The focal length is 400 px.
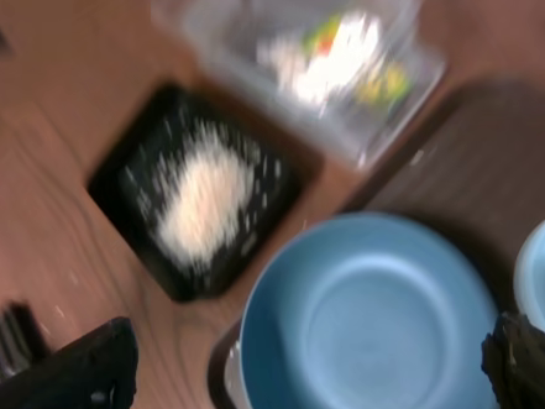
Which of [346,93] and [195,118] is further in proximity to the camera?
[195,118]

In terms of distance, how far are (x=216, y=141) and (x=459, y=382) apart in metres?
0.373

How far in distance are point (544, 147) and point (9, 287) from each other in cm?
71.3

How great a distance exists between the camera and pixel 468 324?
30.2 cm

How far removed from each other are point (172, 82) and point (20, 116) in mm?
413

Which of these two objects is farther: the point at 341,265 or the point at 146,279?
the point at 146,279

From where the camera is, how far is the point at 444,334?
0.313 meters

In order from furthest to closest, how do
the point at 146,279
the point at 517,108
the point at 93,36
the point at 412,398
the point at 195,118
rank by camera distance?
the point at 93,36
the point at 195,118
the point at 146,279
the point at 517,108
the point at 412,398

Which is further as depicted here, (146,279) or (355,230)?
(146,279)

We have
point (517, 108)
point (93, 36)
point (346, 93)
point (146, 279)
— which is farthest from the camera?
point (93, 36)

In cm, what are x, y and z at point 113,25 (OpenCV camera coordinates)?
(-28.8, -32.7, 75.1)

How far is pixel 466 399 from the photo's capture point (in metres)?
0.289

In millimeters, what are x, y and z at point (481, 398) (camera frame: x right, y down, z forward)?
(155, 144, 284)

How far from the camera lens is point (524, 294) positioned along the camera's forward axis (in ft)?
0.843

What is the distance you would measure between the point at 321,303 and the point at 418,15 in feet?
1.087

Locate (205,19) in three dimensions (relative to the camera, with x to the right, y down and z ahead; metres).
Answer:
(-0.086, -0.245, 0.535)

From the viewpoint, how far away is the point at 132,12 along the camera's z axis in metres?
0.732

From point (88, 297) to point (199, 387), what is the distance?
0.712 ft

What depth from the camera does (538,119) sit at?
33.1 cm

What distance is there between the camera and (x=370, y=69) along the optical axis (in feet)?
1.328

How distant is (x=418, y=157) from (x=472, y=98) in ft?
0.251

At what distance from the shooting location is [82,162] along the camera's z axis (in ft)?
2.120

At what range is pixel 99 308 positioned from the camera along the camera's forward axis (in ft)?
1.705
